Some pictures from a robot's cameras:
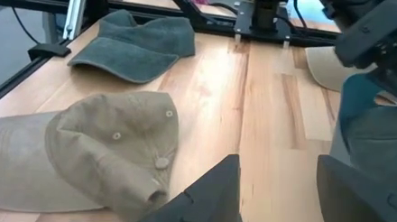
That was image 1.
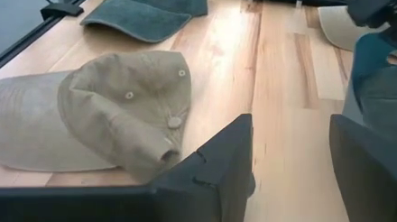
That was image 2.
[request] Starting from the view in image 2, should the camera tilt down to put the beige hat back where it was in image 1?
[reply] no
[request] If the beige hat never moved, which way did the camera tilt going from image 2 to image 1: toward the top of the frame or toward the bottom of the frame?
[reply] toward the top of the frame
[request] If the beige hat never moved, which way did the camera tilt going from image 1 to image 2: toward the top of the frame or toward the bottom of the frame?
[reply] toward the bottom of the frame
